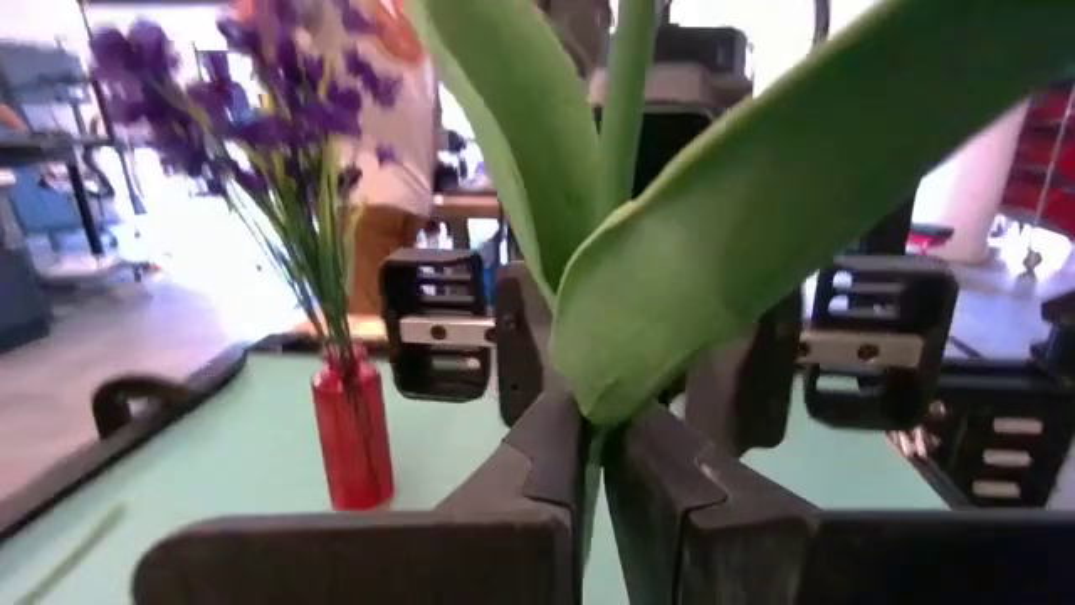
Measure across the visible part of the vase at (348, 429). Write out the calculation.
Real span ≈ 4.8 cm
Opposite edges: (319, 434), (384, 424)
Span in pixels = √((384 - 319)² + (434 - 424)²) = 66 px
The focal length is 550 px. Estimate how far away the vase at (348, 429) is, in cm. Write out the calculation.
Distance = focal length · real span / span in pixels = 550 · 4.8 / 66 = 40.0 cm
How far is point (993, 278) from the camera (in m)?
3.60
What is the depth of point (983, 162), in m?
3.46
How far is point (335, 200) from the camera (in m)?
0.34
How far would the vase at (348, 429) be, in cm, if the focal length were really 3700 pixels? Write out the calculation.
Distance = focal length · real span / span in pixels = 3700 · 4.8 / 66 = 269.1 cm
